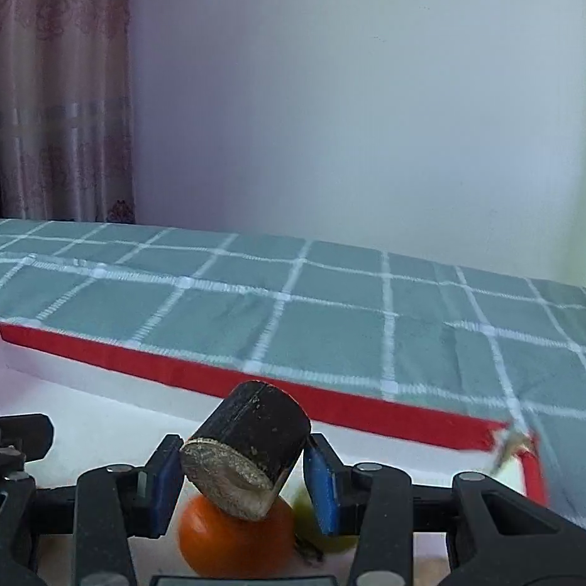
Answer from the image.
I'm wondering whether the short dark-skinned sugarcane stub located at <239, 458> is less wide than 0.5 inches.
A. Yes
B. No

B.

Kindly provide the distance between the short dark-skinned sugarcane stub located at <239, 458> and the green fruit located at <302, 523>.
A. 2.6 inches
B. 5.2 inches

A.

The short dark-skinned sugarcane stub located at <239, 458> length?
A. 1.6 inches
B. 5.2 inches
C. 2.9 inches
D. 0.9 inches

A.

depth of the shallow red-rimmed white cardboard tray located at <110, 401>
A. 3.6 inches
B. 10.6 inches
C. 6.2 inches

B.

